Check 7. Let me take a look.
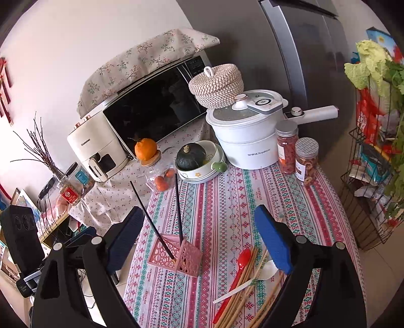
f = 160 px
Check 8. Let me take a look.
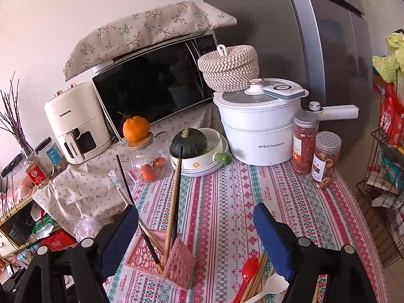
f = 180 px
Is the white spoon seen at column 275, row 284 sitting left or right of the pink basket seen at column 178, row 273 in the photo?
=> right
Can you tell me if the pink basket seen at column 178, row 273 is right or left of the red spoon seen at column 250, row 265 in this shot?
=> left
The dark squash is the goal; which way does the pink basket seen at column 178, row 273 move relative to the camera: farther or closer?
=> farther
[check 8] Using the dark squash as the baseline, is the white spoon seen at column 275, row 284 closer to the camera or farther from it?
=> closer
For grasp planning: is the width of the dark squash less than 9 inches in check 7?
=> yes
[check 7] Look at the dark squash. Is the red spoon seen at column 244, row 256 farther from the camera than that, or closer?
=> closer
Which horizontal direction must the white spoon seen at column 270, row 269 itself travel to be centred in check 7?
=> left
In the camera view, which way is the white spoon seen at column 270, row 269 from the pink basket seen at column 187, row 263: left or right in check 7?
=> right
